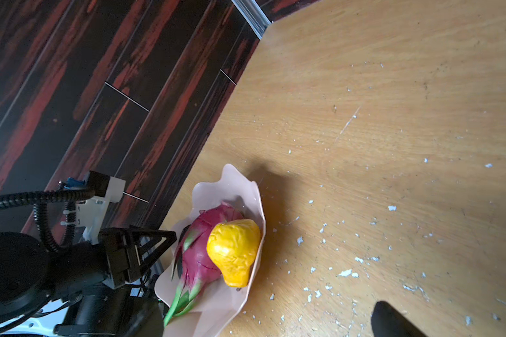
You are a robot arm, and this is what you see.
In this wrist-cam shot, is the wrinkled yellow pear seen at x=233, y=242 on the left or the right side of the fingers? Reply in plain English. To reach the wrinkled yellow pear seen at x=233, y=242, the hand has to go left.
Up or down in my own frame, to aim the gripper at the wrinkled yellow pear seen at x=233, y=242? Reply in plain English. In the gripper's own frame, the vertical direction toward the wrinkled yellow pear seen at x=233, y=242 is down.
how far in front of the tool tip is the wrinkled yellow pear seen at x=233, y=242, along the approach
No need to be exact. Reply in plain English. The gripper's remaining advance to be level with the wrinkled yellow pear seen at x=233, y=242 is 14 cm.
